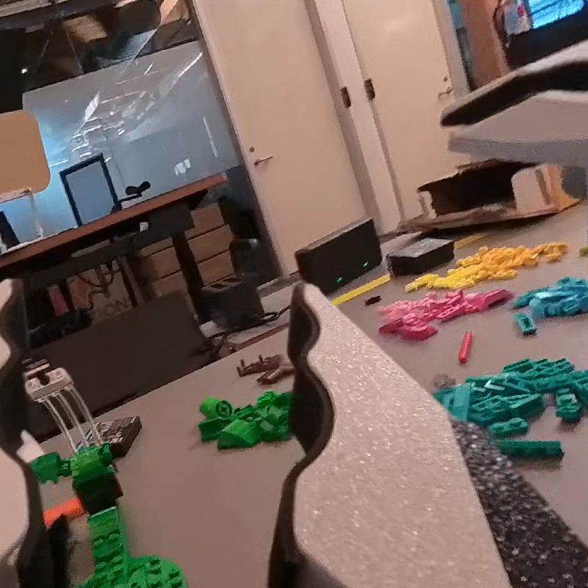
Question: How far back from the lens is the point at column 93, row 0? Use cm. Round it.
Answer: Roughly 391 centimetres from the viewpoint.

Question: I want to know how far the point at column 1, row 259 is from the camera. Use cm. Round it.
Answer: I'd estimate 155 centimetres.

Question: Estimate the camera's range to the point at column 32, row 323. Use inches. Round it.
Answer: I'd estimate 95 inches.

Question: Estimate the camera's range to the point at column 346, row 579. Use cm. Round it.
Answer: It's 7 centimetres away.

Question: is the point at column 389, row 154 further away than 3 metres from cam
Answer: yes

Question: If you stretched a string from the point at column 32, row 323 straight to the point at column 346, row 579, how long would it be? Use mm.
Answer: I'd say 2643 millimetres.

